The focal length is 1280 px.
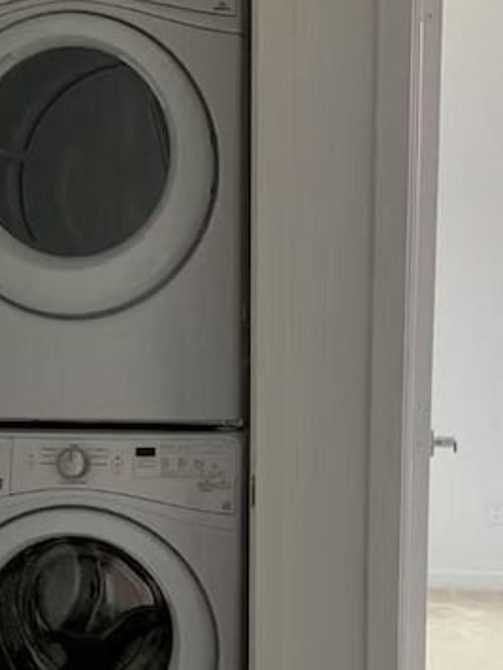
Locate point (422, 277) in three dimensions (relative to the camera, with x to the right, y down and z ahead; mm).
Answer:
(314, -102, 2387)

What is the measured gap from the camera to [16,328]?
256cm

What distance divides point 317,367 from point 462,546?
3280mm

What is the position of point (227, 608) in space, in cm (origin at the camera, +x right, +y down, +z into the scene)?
(-5, 55, 251)

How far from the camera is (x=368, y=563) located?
2241 millimetres

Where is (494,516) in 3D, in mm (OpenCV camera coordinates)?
(1006, 754, 5285)

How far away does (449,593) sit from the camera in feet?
17.2

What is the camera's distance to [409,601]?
2379 millimetres

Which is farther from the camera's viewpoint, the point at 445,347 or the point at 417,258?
the point at 445,347

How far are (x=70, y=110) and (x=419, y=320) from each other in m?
0.85

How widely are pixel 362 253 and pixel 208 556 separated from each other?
702 millimetres

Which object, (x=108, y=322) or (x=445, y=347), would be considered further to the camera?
(x=445, y=347)

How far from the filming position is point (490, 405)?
5289 millimetres

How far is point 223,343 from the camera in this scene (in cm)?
250

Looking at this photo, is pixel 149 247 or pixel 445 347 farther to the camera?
pixel 445 347

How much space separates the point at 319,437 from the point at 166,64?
79 centimetres

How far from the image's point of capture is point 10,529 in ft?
8.42

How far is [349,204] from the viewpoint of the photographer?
7.26 ft

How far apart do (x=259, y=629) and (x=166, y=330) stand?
62 cm

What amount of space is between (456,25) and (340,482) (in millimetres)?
3422

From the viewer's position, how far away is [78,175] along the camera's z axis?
2.68m
